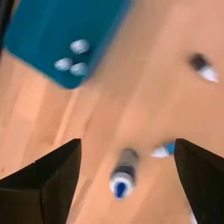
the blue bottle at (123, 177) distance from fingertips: 158 mm.
